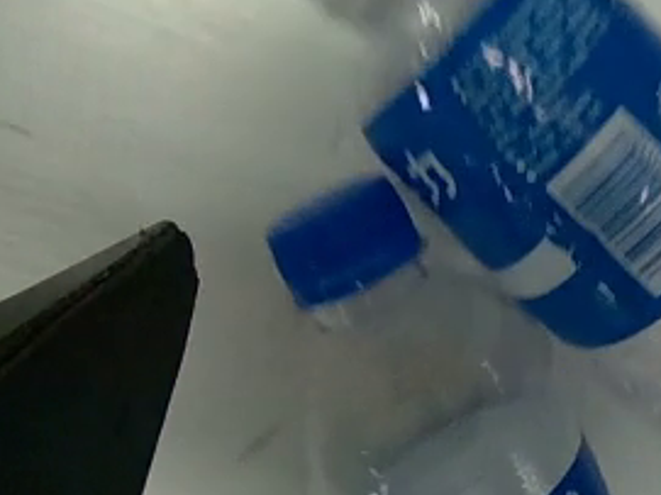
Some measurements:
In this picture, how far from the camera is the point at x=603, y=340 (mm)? 200 mm
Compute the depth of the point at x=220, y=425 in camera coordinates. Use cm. 25.5 cm
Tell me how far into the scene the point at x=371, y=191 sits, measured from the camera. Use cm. 20.8 cm
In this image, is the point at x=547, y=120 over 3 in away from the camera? yes
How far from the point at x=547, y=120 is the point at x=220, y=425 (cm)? 12.2 cm
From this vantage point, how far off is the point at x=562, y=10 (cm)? 18.1 cm
